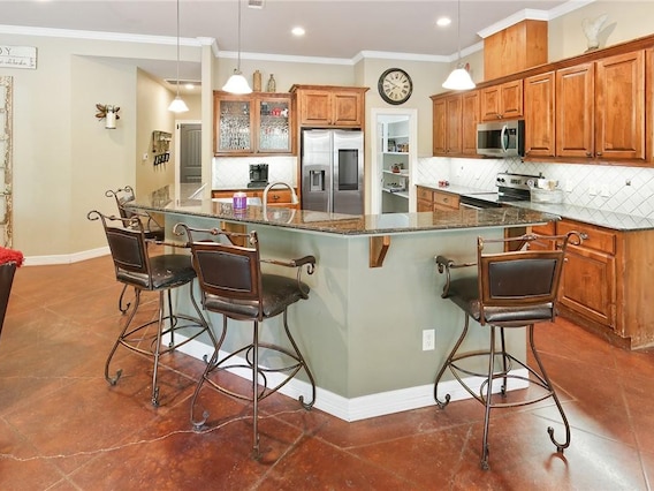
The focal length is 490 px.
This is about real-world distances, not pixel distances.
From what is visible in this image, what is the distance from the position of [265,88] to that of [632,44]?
458 cm

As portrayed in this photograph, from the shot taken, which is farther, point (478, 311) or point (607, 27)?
point (607, 27)

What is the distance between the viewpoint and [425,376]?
262 cm

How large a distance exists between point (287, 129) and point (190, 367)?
433 centimetres

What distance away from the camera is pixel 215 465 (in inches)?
83.6

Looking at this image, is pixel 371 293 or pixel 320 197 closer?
pixel 371 293

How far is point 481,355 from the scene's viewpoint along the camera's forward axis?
2.72 m

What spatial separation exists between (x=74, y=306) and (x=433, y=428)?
11.5 ft

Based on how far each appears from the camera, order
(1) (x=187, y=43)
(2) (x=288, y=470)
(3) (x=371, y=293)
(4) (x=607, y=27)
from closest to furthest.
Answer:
(2) (x=288, y=470), (3) (x=371, y=293), (4) (x=607, y=27), (1) (x=187, y=43)

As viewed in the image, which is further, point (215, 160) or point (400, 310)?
point (215, 160)

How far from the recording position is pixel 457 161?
681 centimetres

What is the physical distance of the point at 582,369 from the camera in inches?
119

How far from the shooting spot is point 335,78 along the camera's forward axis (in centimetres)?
696

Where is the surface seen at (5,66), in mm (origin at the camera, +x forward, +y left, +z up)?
(5703, 3701, 2061)

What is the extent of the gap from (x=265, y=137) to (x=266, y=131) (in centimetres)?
8

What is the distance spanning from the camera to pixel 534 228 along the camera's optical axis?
160 inches

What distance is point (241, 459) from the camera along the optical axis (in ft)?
7.09

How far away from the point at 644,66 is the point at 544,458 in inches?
109

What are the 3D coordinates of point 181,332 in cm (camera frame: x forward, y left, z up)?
(347, 103, -62)

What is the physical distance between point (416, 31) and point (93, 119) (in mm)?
4131

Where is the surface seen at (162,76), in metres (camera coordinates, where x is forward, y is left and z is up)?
(7.13, 2.38, 2.45)

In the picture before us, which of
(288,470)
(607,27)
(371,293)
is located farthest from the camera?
(607,27)

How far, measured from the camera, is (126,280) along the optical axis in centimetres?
281
